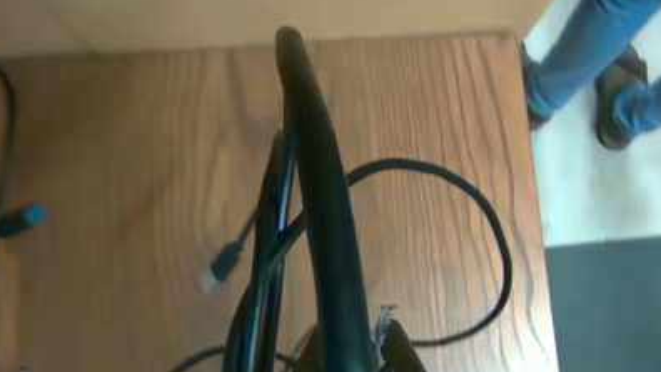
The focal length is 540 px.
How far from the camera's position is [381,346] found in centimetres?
8.6

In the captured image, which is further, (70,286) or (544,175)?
(544,175)

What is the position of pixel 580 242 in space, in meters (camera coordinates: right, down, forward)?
(0.594, 0.135, 1.267)

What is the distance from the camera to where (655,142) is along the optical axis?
1.31 m

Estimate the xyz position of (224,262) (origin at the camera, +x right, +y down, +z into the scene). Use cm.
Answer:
(-8.9, 6.5, 46.3)

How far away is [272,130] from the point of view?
48.1cm

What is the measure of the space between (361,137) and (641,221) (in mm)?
1084

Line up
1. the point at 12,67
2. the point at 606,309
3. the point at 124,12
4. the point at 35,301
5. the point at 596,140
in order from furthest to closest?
the point at 596,140
the point at 606,309
the point at 12,67
the point at 35,301
the point at 124,12

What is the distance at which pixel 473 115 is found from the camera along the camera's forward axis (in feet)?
1.57

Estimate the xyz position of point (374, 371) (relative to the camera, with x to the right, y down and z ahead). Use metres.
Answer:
(0.006, 0.024, 0.070)

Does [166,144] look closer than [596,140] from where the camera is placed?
Yes

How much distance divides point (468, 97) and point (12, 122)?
0.41 meters

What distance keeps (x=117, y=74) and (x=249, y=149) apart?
0.14 meters

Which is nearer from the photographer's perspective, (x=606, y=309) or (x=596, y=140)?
(x=606, y=309)

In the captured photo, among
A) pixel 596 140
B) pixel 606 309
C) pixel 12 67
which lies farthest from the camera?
pixel 596 140

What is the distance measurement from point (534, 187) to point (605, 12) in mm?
641

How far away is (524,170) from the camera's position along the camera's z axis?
1.541 feet

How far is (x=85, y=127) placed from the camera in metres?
0.48

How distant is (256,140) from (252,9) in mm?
113

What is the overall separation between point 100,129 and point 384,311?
0.29 m

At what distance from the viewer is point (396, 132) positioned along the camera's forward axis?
477mm

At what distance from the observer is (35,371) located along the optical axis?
17.88 inches

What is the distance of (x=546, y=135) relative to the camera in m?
1.32
